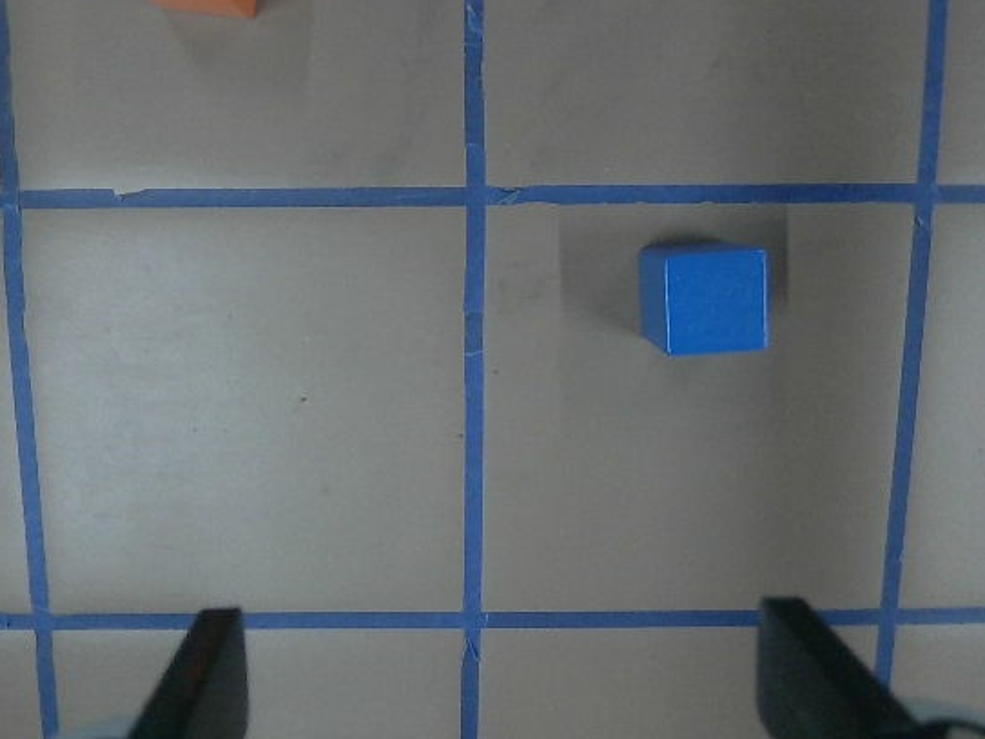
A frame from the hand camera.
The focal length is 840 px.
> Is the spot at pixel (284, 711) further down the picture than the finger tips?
yes
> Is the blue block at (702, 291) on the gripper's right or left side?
right
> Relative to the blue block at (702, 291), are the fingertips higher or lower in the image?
lower
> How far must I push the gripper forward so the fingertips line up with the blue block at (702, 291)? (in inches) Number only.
9.7
